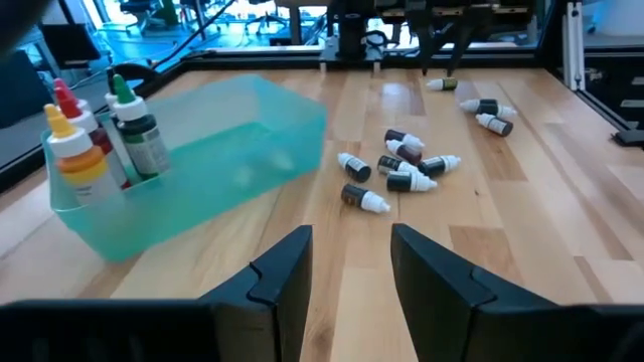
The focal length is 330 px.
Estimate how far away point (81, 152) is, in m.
0.263
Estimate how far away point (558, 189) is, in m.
0.320
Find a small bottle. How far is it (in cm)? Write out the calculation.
Position in the image: (356, 196)
Opposite edges: (342, 192), (389, 207)
Span in pixels = √((389 - 342)² + (207 - 192)²) = 49 px
Real span ≈ 4.6 cm
Depth = focal length · real span / span in pixels = 330 · 4.6 / 49 = 31.0 cm
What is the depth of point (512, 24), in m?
0.390
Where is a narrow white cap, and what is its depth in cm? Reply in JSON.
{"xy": [131, 111], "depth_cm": 30.8}
